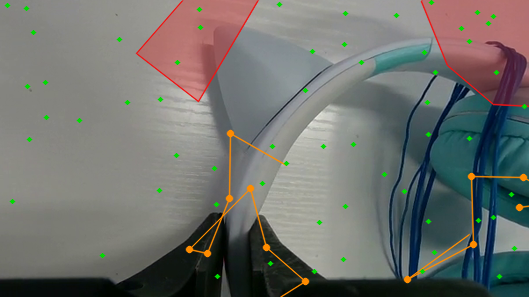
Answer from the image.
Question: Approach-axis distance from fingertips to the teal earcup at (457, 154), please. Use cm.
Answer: 1.4

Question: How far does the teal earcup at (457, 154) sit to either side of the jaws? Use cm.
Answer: right 9.0

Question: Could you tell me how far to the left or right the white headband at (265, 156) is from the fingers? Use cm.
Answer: right 1.1

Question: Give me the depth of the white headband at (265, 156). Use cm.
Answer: 11.9

